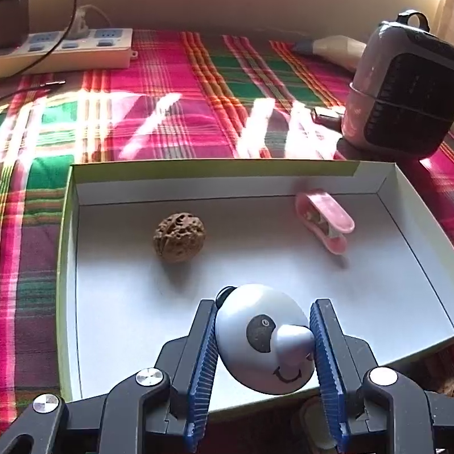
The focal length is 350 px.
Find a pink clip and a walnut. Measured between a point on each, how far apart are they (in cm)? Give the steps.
Pink clip: pixel (320, 212), depth ≈ 22.8 cm
Walnut: pixel (180, 232), depth ≈ 18.8 cm
Offset in the image plane ≈ 8.3 cm
Depth offset = 22.8 − 18.8 = 4.0 cm
Total distance = √(offset in the image plane² + depth offset²) = √(8.3² + 4.0²) = 9.2 cm
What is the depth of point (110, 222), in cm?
20.4
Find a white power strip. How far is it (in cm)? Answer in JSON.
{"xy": [104, 48], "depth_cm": 31.9}
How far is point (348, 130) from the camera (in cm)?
32.5
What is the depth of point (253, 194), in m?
0.248
